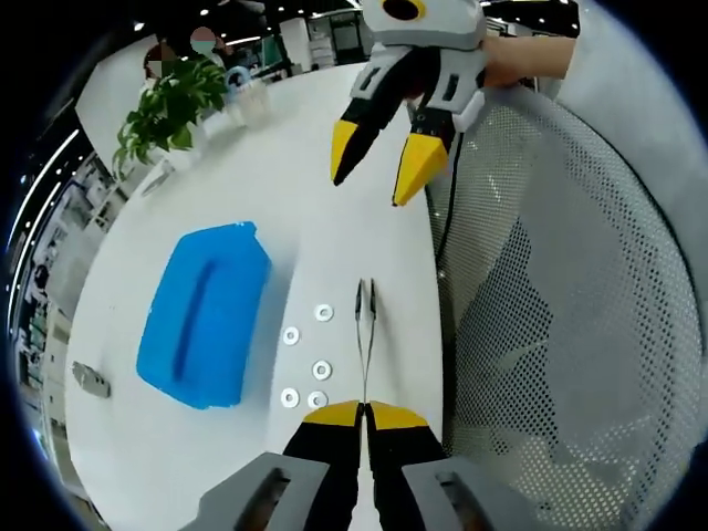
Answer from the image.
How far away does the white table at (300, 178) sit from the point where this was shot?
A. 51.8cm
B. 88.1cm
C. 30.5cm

C

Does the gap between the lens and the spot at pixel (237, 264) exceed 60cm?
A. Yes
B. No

B

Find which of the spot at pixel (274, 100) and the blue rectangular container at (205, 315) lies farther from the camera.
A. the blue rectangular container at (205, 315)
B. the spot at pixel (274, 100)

B

